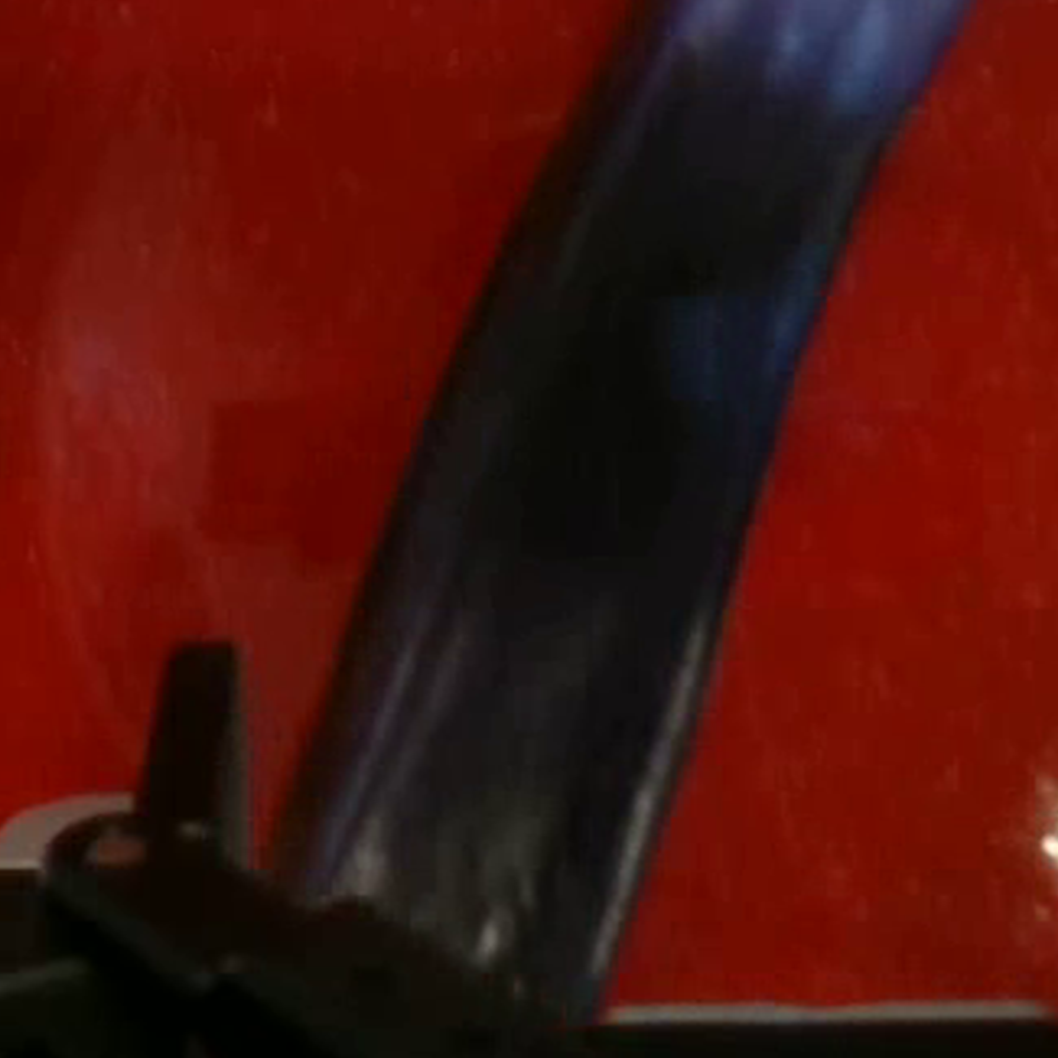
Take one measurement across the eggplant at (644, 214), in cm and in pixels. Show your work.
Actual size ≈ 3.2 cm
Edge pixels: (546, 176), (825, 285)
Size in pixels = √((825 - 546)² + (285 - 176)²) = 300 px
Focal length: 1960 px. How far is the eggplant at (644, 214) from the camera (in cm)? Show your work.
Distance = focal length · actual size / size in pixels = 1960 · 3.2 / 300 = 20.9 cm
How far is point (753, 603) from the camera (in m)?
0.239
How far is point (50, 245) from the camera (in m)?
0.239
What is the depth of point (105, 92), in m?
0.236
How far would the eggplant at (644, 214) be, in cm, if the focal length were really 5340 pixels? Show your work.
Distance = focal length · actual size / size in pixels = 5340 · 3.2 / 300 = 57.0 cm
